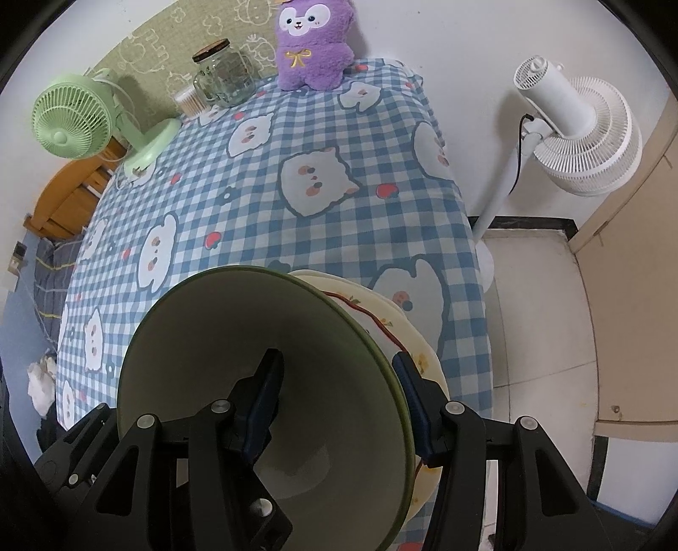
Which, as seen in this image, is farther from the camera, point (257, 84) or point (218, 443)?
point (257, 84)

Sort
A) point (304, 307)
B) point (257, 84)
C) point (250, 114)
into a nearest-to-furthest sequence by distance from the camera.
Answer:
point (304, 307), point (250, 114), point (257, 84)

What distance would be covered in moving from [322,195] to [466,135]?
0.546 m

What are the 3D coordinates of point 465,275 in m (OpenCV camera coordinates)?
(0.108, -0.013, 0.201)

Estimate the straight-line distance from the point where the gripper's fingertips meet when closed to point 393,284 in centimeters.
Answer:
10.1

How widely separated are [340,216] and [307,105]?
0.235 m

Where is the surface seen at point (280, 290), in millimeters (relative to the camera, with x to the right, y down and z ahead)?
(-19, 0, 87)

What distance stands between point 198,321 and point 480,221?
75.7cm

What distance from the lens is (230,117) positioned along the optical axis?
36.5 cm

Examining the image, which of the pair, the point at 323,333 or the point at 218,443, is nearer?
the point at 218,443

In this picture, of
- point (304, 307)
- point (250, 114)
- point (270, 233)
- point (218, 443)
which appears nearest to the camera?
point (218, 443)

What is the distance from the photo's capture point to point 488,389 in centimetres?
16.8

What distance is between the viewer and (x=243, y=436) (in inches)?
2.63

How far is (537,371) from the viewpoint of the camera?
740 millimetres

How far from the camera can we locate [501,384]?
0.762m

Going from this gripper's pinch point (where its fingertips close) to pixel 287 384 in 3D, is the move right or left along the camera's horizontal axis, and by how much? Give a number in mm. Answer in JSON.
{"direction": "left", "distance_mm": 25}

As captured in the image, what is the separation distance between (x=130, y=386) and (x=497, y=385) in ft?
3.274

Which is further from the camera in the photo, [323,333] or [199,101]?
[199,101]

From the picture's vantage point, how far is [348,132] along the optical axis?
0.938 feet

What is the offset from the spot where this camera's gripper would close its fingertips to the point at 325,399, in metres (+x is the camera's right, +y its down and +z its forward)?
(-0.006, 0.011, -0.022)

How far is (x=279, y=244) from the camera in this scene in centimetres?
24.5

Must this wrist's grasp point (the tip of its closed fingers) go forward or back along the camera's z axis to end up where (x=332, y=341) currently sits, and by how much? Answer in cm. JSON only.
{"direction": "back", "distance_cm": 4.4}

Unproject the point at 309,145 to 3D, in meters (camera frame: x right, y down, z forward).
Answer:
(-0.034, -0.182, 0.288)

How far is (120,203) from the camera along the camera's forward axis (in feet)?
1.194

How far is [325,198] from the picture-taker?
0.831 feet

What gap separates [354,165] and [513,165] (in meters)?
0.422

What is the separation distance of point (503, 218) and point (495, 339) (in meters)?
0.490
